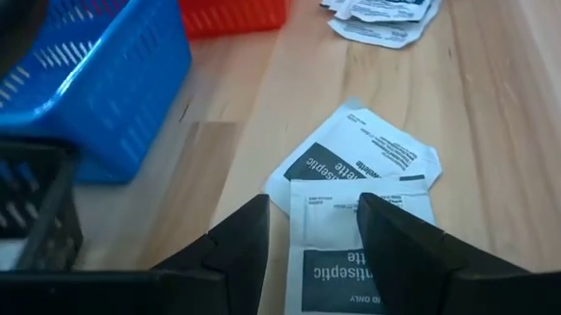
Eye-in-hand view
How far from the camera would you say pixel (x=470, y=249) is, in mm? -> Approx. 66 mm.
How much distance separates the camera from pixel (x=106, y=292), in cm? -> Approx. 3.6 cm.
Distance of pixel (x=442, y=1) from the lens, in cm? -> Approx. 19.9 cm.
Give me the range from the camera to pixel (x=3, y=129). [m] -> Approx. 0.129 m.
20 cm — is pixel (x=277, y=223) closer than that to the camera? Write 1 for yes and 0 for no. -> 1
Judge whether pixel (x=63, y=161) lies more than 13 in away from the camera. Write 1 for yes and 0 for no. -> 0
